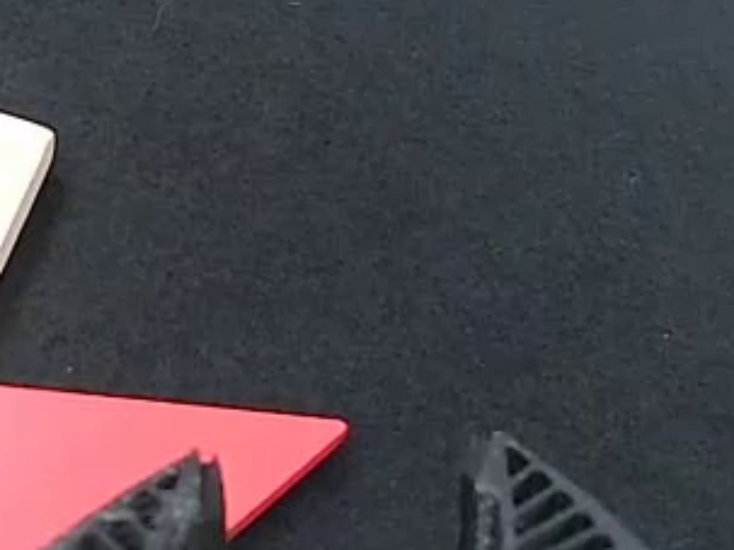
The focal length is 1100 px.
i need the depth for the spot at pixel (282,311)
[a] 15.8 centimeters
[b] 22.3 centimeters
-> [b]
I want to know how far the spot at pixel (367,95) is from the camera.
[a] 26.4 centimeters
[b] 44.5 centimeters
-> [a]
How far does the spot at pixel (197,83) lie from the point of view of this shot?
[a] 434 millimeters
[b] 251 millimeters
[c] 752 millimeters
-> [b]
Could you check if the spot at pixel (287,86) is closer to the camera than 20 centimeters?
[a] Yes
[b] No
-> [b]
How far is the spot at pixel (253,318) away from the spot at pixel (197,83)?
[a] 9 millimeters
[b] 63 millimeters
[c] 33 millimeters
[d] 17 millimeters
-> [b]
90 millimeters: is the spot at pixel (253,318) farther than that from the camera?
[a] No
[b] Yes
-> [b]
